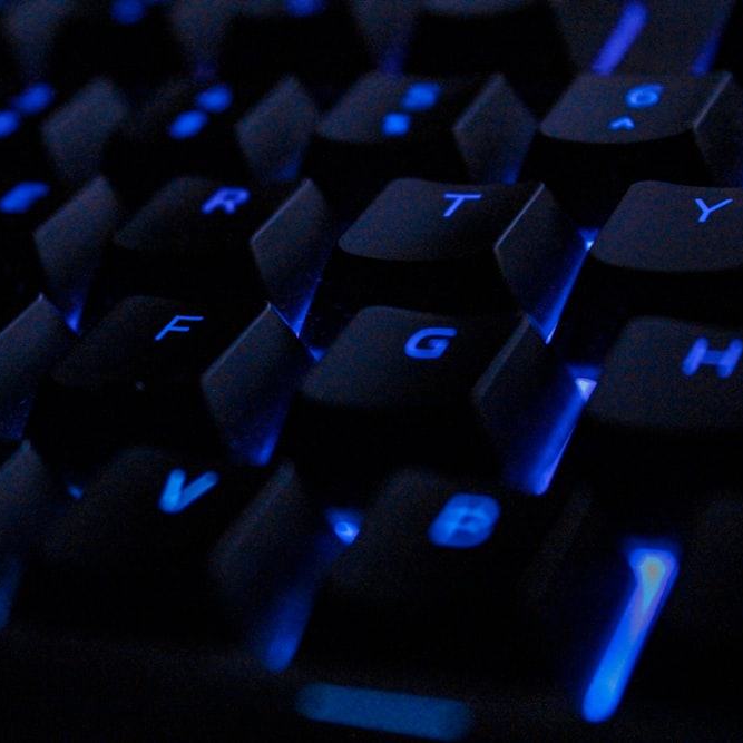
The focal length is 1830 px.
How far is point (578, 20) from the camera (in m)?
0.146
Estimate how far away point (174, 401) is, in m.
0.120
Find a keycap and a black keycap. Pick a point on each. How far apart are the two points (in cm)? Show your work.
Keycap: at (433, 399), depth ≈ 11.3 cm
Black keycap: at (450, 256), depth ≈ 12.6 cm
Difference in the image plane ≈ 1.0 cm
Depth difference = 12.6 - 11.3 = 1.3 cm
Distance = √(difference in the image plane² + depth difference²) = √(1.0² + 1.3²) = 1.6 cm
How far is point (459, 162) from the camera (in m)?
0.138
